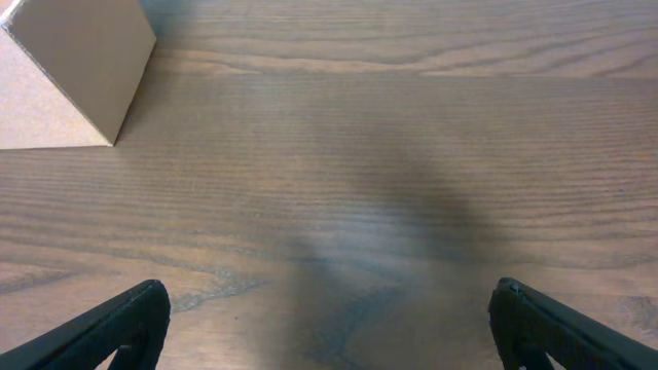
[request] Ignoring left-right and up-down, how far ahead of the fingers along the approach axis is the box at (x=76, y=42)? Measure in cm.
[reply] 15.8
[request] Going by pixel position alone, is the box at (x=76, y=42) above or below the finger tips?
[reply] above
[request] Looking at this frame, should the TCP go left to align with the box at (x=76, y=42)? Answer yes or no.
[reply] yes
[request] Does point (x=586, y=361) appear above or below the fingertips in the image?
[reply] below
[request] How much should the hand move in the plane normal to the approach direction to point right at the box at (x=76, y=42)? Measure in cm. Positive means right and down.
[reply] -16.2, -6.5
